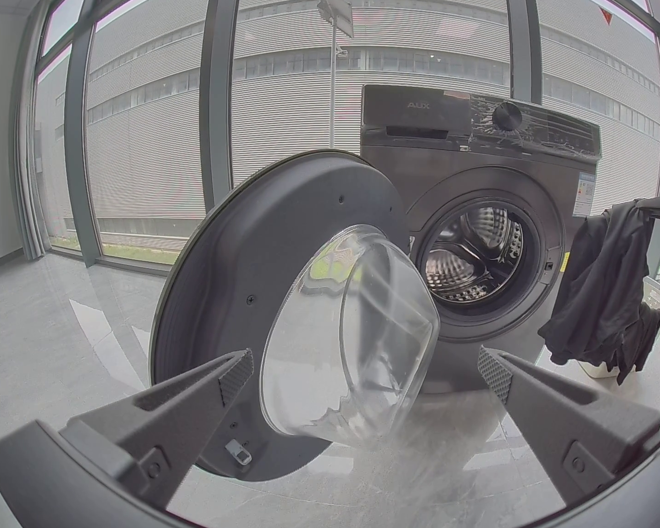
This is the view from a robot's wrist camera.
For the log: distance between the spot at pixel x=451, y=200 and the spot at pixel x=531, y=40, in cm? Number only.
Answer: 101.8
Please report the distance between the lens and the open door at x=288, y=294. Report lengths in cm. Number only.
Answer: 20.9
In terms of distance from the camera, does the spot at pixel x=339, y=264 exceed the spot at pixel x=220, y=56?
Answer: no
